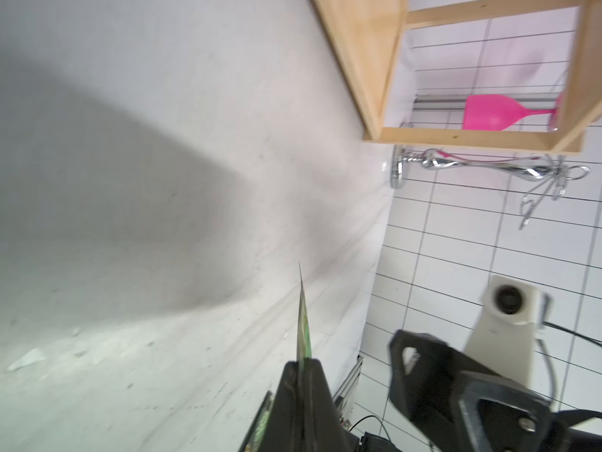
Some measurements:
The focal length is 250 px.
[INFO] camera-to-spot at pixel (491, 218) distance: 65 centimeters
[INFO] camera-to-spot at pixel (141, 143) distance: 10 centimeters
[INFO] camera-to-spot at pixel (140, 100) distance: 10 centimeters
